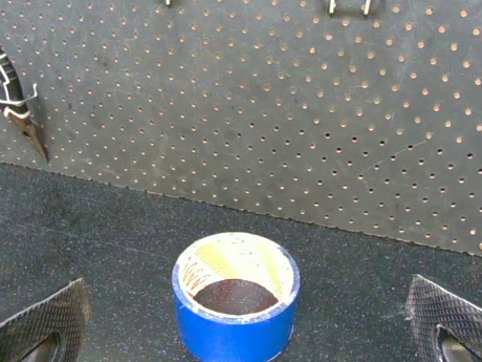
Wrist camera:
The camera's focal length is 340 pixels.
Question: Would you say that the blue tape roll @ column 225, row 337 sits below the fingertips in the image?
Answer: Yes.

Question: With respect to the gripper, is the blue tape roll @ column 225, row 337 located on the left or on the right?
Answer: Hmm, left.

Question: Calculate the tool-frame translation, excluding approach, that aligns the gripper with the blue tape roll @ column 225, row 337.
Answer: Move the gripper 1 inch left and 5 inches down.

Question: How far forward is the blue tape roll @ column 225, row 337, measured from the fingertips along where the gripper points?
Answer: Estimated 3 inches.

